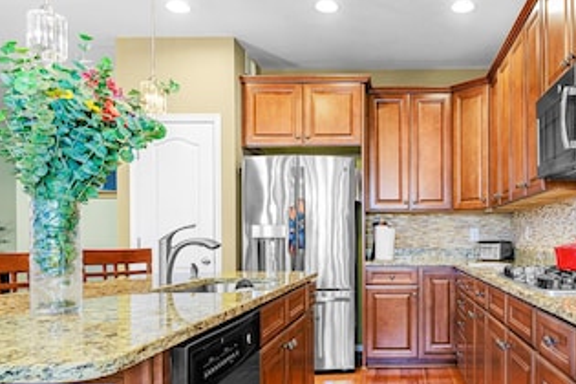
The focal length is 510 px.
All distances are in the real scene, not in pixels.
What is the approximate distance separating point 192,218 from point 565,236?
115 inches

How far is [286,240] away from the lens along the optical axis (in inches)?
164

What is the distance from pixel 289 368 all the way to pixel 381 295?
203 cm

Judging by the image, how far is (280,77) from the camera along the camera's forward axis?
450 centimetres

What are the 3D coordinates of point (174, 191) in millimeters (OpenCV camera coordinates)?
(-871, 17, 4483)

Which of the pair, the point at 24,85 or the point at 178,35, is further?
the point at 178,35

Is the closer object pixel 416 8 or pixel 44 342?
pixel 44 342

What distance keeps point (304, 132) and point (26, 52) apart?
312cm

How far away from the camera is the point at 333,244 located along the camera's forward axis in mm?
4102

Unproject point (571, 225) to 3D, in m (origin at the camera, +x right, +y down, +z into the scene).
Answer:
(1.82, 0.21, 2.98)

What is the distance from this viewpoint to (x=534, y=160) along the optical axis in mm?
2701

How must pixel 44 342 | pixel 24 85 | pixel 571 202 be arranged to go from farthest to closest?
pixel 571 202 → pixel 24 85 → pixel 44 342

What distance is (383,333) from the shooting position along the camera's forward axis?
404 centimetres

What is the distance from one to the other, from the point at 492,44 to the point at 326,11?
57.3 inches

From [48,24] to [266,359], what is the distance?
74.7 inches

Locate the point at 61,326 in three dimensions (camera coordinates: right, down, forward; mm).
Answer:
(-489, 308, 1246)

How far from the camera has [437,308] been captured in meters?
3.96

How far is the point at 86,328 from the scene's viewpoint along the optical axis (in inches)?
47.4

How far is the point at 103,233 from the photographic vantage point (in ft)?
23.5

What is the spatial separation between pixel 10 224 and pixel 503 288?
7.68 meters

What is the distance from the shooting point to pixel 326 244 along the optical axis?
4.11m

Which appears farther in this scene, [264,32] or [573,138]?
[264,32]

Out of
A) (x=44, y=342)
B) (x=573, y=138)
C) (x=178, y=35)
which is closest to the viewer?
(x=44, y=342)
